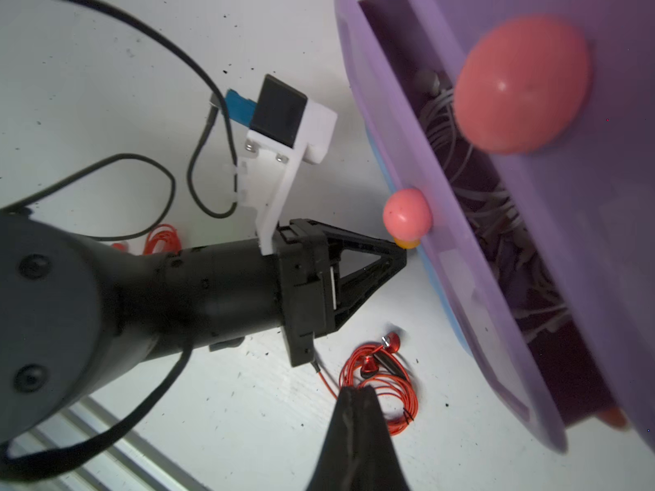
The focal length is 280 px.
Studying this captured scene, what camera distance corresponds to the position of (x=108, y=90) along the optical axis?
311mm

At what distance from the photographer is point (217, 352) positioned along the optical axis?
25.7cm

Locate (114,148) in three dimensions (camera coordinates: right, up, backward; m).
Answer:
(-0.216, 0.093, -0.301)

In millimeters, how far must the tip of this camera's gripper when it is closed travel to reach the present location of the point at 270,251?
89

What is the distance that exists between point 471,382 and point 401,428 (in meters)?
0.067

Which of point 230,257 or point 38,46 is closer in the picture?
point 230,257

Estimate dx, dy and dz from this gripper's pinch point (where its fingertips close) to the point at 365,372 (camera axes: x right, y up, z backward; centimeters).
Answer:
(2.3, -4.6, -12.7)

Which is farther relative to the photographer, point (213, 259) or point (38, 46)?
point (38, 46)

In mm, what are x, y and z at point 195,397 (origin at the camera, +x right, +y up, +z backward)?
(-115, -126, -256)

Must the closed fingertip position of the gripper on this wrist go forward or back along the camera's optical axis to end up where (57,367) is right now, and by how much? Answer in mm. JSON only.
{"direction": "back", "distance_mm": 17}

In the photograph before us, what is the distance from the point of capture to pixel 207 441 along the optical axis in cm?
25.0

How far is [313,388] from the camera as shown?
0.780 ft

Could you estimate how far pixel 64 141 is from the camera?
31.3cm

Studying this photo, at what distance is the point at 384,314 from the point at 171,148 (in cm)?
25.6

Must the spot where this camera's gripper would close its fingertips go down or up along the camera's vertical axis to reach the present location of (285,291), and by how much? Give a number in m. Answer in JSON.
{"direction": "up", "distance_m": 0.029}

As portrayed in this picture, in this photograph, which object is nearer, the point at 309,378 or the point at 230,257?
the point at 230,257

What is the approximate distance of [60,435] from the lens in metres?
0.276

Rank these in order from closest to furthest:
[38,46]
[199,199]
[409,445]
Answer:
1. [409,445]
2. [199,199]
3. [38,46]

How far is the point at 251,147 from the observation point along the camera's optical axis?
0.159 metres

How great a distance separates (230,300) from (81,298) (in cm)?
7.1

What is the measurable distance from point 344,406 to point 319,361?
165mm

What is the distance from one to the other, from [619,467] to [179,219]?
41.4cm

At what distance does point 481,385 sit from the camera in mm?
214

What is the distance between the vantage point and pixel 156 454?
0.844 feet

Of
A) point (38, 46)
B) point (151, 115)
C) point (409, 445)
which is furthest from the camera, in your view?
point (38, 46)

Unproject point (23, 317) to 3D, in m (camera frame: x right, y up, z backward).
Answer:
(-0.076, -0.017, -0.077)

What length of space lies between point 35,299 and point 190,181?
0.729 ft
